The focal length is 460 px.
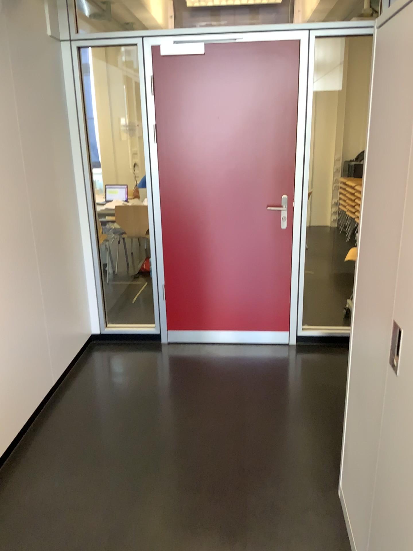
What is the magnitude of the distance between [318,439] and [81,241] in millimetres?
2059

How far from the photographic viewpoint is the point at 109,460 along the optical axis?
229 cm

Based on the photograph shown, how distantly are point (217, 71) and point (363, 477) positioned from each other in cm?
247

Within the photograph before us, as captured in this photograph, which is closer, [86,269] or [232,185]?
[232,185]

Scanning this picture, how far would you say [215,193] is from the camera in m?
3.18

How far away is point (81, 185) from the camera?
10.7ft

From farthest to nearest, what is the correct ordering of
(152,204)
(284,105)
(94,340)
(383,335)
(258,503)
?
(94,340) → (152,204) → (284,105) → (258,503) → (383,335)

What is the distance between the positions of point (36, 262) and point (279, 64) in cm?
193

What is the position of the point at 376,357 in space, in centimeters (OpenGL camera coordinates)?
(52, -27, -140)

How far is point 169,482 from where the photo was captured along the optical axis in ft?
7.00

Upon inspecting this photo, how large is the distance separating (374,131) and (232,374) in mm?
2062

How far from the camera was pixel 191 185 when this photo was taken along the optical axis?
10.4ft

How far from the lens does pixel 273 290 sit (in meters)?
3.35

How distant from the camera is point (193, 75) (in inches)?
116

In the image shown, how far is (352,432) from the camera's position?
5.63 feet

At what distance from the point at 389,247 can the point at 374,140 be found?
33cm

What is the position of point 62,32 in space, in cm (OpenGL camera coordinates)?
(-89, 148, -286)

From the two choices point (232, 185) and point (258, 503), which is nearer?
point (258, 503)

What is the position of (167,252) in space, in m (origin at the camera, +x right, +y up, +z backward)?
(-0.27, 0.13, -3.32)

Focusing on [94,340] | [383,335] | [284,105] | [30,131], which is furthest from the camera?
[94,340]

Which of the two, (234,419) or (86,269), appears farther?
(86,269)

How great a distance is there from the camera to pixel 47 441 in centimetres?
245

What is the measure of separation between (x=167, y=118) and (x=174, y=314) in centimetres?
141
